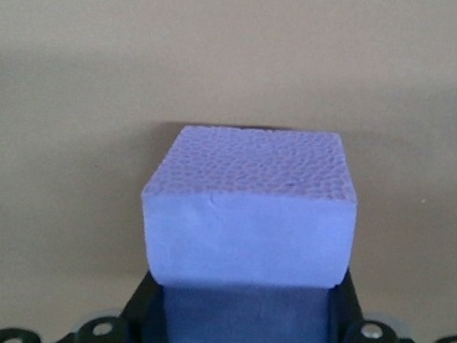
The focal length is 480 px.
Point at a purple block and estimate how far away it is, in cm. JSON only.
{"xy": [249, 208], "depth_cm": 13.2}
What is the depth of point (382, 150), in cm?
21.4
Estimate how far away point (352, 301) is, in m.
0.13
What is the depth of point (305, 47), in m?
0.20
